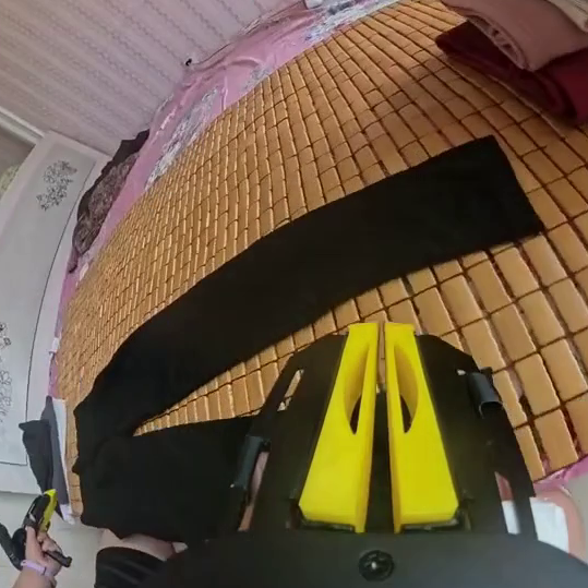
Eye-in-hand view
For pixel <186, 159> versus pixel <456, 184>, the deeper object is pixel <186, 159>.
The distance from the camera to pixel <332, 55> is 519 millimeters.
Between pixel <421, 493> and pixel <264, 178>, the distance is 461 millimeters.
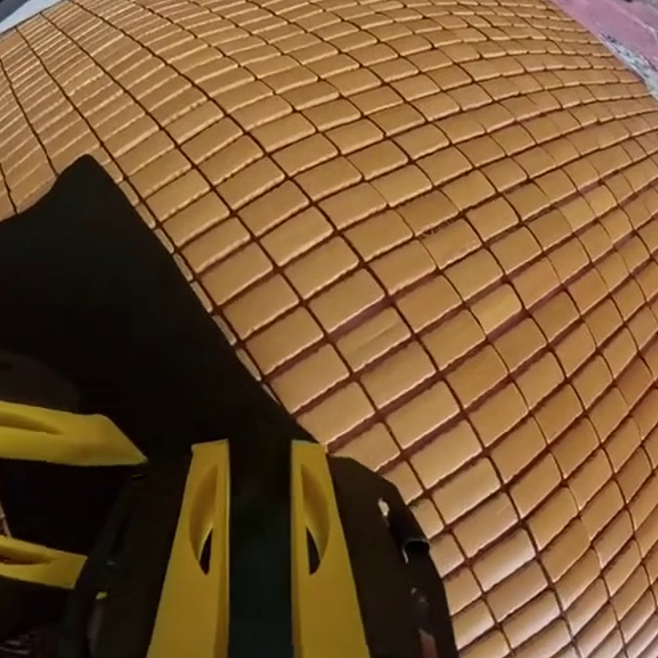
For pixel <539, 392> versus pixel <356, 581>, the deeper object is pixel <539, 392>.
The distance from the camera to pixel <475, 378> is 205 millimeters.
Between pixel <325, 273> and pixel <566, 457>, the distance is 181 millimeters.
